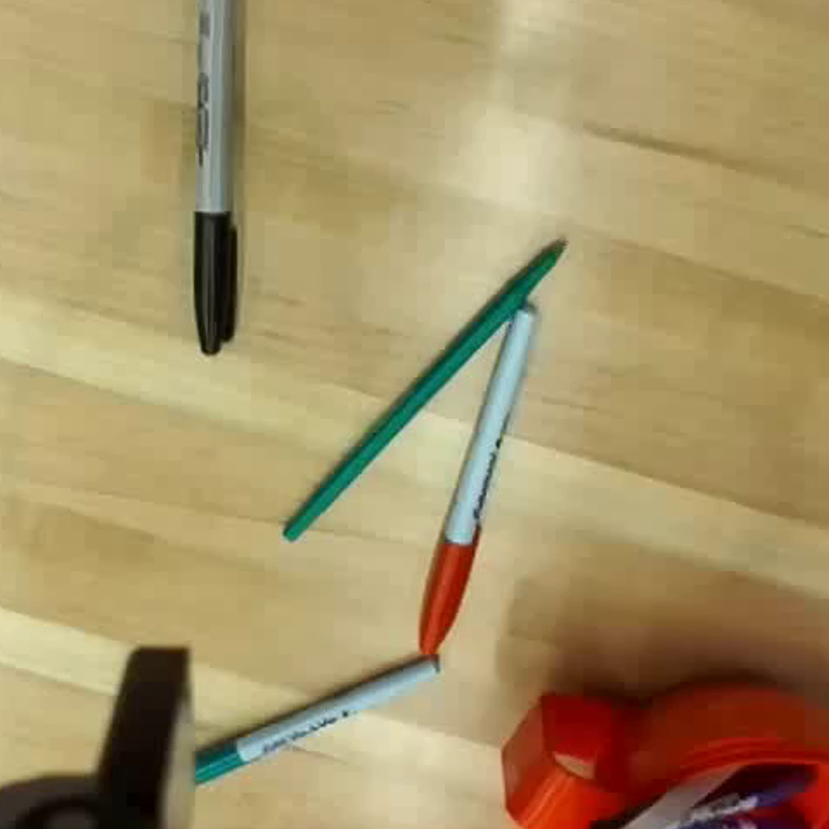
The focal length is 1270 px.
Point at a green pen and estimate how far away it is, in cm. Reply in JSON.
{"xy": [518, 291], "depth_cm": 43.5}
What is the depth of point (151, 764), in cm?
12.6
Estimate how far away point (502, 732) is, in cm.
51.8
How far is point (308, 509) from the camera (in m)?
0.48
